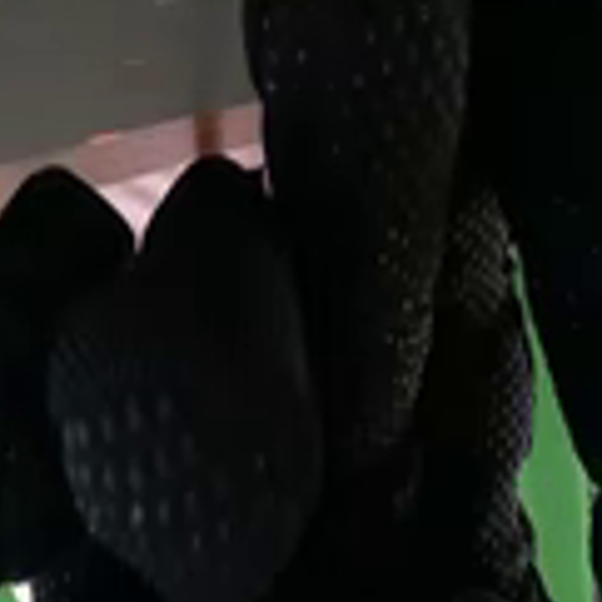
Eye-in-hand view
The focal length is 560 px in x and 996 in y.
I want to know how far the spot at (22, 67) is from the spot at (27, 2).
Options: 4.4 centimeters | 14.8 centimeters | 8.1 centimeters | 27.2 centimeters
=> 4.4 centimeters
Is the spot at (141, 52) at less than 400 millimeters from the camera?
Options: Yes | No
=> Yes
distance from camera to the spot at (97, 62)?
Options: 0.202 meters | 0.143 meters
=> 0.202 meters
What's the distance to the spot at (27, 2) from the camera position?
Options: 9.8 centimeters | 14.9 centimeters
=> 14.9 centimeters
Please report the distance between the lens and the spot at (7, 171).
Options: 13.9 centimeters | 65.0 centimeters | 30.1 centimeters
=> 30.1 centimeters
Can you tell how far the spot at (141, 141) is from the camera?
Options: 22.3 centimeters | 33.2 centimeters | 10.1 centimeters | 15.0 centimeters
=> 33.2 centimeters
